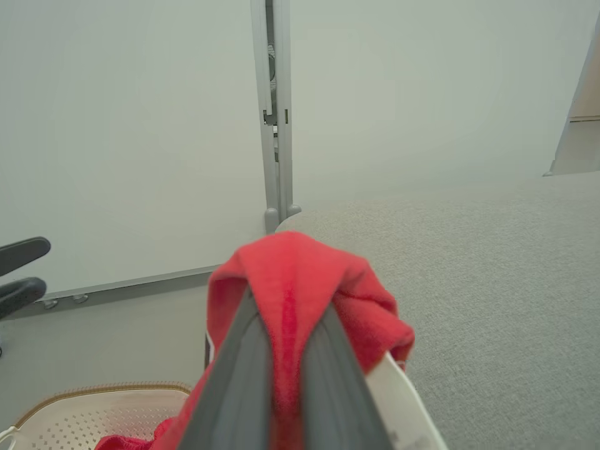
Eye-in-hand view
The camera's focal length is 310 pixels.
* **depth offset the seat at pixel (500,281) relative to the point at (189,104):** -0.331 m
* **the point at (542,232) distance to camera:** 0.446 m
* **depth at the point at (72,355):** 0.689 m
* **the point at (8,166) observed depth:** 0.624 m
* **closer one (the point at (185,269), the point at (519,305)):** The point at (519,305)
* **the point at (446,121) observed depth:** 0.896 m
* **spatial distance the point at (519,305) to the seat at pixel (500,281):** 0.037 m
